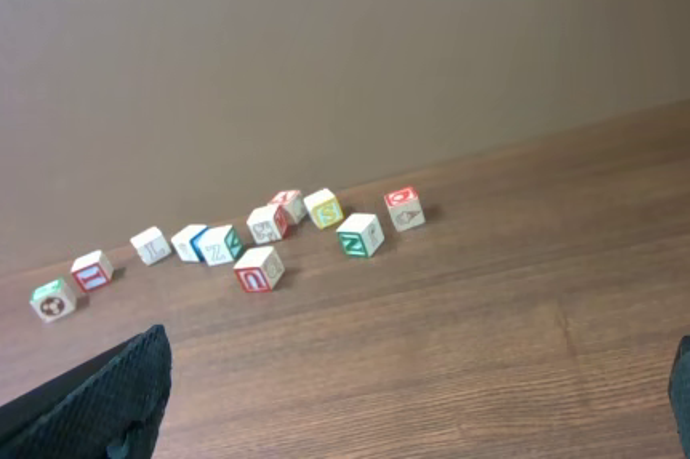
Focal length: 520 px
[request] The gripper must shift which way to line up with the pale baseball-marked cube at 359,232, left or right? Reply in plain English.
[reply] That's left.
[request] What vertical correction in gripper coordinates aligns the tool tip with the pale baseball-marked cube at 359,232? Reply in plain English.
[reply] It's 17.9 centimeters down in the gripper's frame.
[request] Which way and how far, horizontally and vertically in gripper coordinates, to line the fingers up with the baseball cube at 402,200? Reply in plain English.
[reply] It's 2.0 centimeters left and 16.4 centimeters down in the gripper's frame.
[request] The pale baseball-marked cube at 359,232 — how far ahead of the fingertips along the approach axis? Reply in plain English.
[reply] Still 33.7 centimeters.
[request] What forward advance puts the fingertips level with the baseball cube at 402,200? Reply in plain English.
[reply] 37.1 centimeters.
